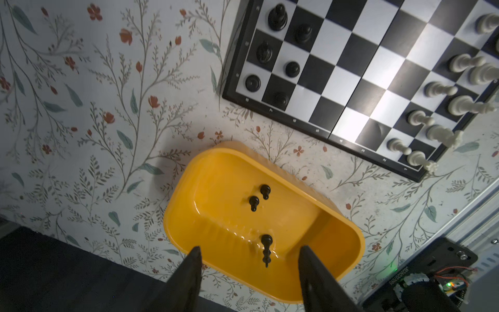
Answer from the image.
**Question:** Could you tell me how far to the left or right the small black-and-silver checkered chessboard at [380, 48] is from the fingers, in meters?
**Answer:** Maybe 0.141 m right.

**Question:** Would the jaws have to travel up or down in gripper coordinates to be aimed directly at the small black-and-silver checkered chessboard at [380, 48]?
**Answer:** The gripper should go up.

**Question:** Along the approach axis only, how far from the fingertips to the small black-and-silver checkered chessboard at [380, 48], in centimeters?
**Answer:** Close to 15.0 cm.

